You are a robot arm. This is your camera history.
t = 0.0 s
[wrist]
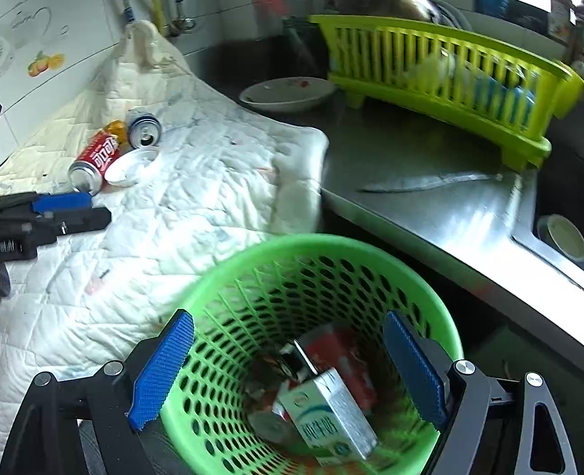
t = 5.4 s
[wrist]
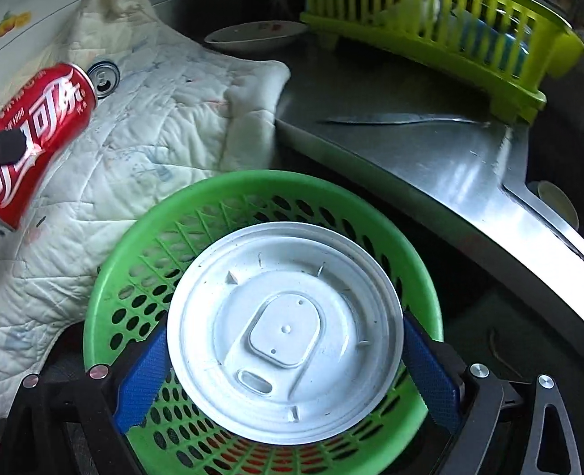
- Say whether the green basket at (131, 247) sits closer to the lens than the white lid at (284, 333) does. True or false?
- false
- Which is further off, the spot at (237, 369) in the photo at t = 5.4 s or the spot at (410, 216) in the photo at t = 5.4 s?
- the spot at (410, 216) in the photo at t = 5.4 s
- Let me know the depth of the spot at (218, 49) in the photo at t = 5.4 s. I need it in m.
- 0.362 meters
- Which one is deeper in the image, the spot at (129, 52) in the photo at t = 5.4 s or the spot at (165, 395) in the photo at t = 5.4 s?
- the spot at (129, 52) in the photo at t = 5.4 s
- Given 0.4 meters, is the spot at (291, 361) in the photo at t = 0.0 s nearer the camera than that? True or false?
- true
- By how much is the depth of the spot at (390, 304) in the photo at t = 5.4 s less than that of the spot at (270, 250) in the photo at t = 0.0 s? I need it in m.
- 0.187 meters
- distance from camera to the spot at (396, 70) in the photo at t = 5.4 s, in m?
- 0.326 meters
